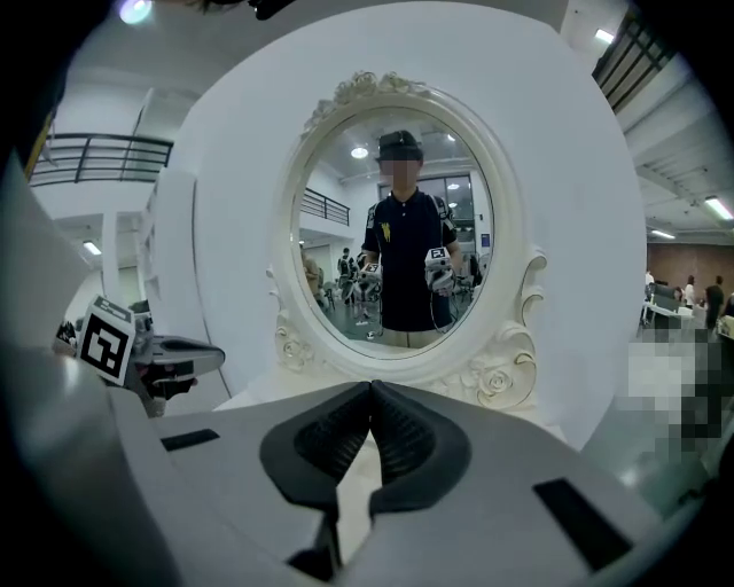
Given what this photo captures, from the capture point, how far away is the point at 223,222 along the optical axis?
59.1 cm

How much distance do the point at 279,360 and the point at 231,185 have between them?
2.373 feet

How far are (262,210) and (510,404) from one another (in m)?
0.812

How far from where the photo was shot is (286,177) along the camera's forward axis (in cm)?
36.4

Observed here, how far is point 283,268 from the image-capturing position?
41.9cm

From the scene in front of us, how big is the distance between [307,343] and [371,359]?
0.601 feet

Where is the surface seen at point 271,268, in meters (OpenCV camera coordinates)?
(-0.274, -0.072, 0.437)

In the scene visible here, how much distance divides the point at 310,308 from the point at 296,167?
1.208ft

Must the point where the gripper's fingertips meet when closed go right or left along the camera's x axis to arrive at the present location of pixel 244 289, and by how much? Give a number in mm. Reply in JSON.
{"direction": "left", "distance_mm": 483}

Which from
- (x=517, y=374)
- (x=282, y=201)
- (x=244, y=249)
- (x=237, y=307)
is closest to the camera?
(x=517, y=374)

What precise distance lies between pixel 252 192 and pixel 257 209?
0.078 meters

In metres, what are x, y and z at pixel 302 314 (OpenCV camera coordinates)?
(-0.172, 0.050, 0.417)

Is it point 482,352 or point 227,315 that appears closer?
point 482,352

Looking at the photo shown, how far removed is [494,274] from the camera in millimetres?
254

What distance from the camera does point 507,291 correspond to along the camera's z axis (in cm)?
24.2

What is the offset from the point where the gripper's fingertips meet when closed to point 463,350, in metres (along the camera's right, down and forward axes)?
(0.175, 0.047, 0.177)

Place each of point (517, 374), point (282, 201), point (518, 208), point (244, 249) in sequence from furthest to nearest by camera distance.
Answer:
point (244, 249), point (282, 201), point (517, 374), point (518, 208)

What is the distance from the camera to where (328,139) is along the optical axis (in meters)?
0.336

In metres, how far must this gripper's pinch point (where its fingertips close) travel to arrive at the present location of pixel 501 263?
0.281

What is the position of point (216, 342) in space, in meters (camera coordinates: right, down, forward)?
(-1.048, 0.321, 0.924)

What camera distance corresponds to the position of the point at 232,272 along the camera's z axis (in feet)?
2.014

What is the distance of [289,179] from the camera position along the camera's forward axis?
1.207 feet

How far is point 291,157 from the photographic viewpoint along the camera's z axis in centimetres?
34.7

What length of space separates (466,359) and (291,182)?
0.562 meters

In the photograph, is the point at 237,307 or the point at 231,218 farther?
the point at 237,307

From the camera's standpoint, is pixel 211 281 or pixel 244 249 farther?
pixel 211 281

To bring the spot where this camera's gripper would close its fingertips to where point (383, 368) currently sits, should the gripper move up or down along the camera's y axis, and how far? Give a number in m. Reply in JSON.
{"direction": "down", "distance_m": 0.106}
